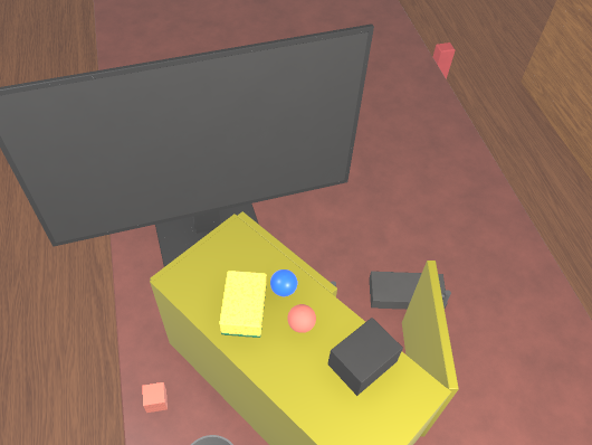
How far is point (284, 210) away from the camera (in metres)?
1.306

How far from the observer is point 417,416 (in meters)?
0.805

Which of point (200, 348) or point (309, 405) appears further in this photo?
point (200, 348)

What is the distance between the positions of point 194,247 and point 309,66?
1.174 feet

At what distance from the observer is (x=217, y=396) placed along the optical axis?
3.416 feet

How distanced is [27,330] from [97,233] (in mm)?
1128

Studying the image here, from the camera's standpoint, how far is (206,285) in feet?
3.011

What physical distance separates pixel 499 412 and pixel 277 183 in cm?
59.9

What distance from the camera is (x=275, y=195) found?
121.0cm

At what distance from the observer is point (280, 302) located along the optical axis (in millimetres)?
905

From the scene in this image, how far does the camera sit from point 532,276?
48.25 inches

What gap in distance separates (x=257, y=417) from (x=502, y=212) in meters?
0.740

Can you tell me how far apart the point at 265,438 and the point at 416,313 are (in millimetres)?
343

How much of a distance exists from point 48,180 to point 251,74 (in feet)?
1.299

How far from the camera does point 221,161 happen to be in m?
1.082

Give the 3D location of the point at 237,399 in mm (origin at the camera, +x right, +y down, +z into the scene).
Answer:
(-99, 299, 966)

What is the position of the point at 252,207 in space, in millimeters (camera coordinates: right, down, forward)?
(-97, -34, 1298)

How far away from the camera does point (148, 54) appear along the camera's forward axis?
1.625m

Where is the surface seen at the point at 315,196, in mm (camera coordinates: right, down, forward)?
(45, -60, 1335)
